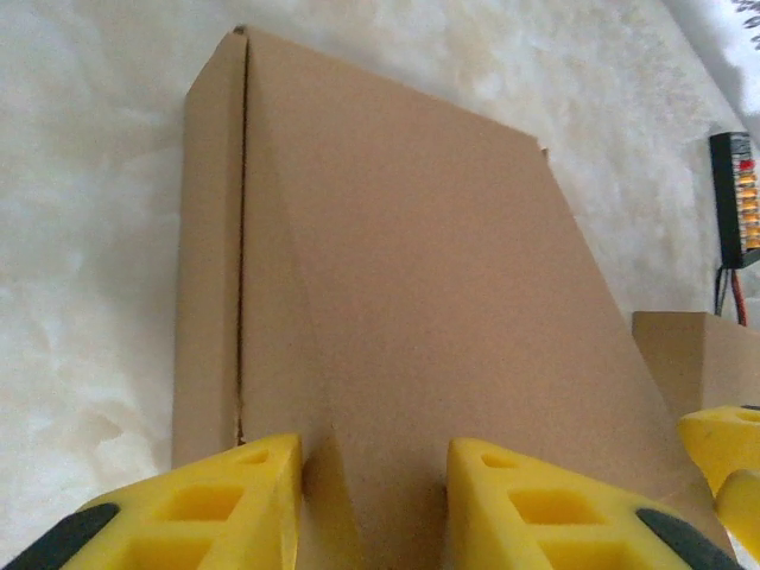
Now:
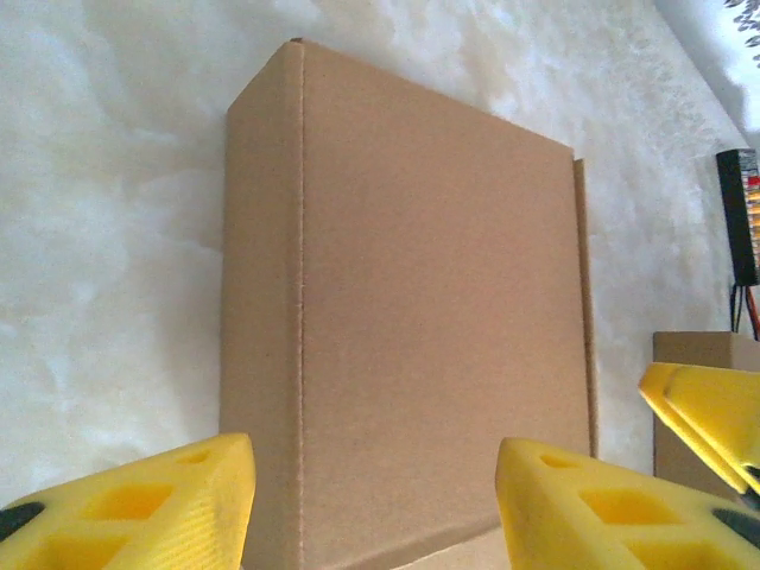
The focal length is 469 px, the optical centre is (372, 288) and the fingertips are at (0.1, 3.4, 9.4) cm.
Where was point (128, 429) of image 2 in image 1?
[116, 386]
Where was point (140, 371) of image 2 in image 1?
[125, 333]
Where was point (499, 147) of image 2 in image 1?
[463, 136]
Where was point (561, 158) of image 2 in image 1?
[526, 147]
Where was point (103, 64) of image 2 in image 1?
[90, 46]
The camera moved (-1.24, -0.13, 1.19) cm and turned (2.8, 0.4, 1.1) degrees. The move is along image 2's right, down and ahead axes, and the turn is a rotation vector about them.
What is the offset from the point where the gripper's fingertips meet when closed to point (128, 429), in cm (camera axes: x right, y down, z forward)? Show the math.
Same point in image 1: (116, 386)
Lens distortion: small, but the point shifts too little to triangulate reliably
Depth ≈ 14.2 cm
Right of the camera = (x - centre x) * depth / focal length = (128 - 372) * 14.2 / 469 = -7.4 cm
Down from the camera = (y - centre y) * depth / focal length = (429 - 288) * 14.2 / 469 = 4.3 cm
From the fingertips = (right, down, depth) - fingertips = (-7.4, 4.3, 14.2) - (0.1, 3.4, 9.4) = (-7.5, 0.9, 4.8) cm
Between the fingers? no
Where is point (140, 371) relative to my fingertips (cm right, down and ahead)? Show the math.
Same point in image 1: (125, 333)
Lens distortion: small
With the camera's turn undone = (125, 333) rotated by (-2.8, -0.4, -1.1) degrees = (120, 361)
Shift in x = 120 - 140 = -20 px
Pixels from centre = 120 - 372 = -252 px
Depth = (focal length * move right - pixels from centre * move ahead) / shift = (469 * (-1.24) - (-252) * 1.19) / (-20) = (-581.56 - (-299.88)) / (-20) = -281.68 / (-20) = 14.1 cm
Right of the camera = (x - centre x) * depth / focal length = (140 - 372) * 14.1 / 469 = -7.0 cm
Down from the camera = (y - centre y) * depth / focal length = (371 - 288) * 14.1 / 469 = 2.5 cm
From the fingertips = (right, down, depth) - fingertips = (-7.0, 2.5, 14.1) - (0.1, 3.4, 9.4) = (-7.1, -0.9, 4.7) cm
Between the fingers? no
